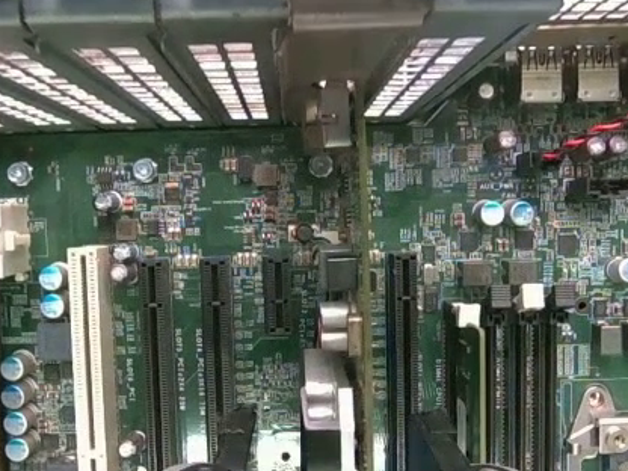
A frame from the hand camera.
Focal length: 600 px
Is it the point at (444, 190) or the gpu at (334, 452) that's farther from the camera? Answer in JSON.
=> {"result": "point at (444, 190)"}
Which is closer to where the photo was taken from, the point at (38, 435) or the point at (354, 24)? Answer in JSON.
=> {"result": "point at (354, 24)"}
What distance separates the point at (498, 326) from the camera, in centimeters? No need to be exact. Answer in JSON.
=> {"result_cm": 20}
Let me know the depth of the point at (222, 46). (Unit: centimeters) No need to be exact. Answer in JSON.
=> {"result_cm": 11}
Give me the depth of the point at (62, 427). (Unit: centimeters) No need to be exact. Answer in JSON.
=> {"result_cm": 20}
